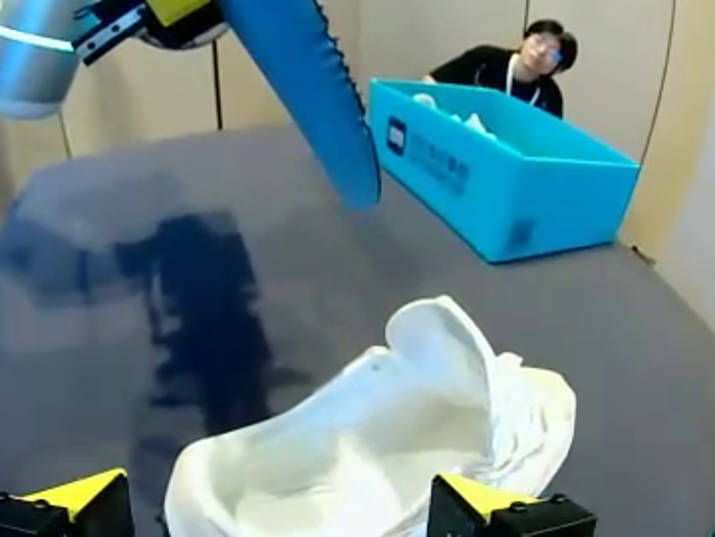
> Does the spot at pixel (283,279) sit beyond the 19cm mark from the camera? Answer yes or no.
Yes
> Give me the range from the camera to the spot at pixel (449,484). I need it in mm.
102mm
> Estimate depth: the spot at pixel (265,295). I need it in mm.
409mm
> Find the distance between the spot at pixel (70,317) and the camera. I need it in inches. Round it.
14in
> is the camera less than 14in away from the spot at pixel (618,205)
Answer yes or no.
No
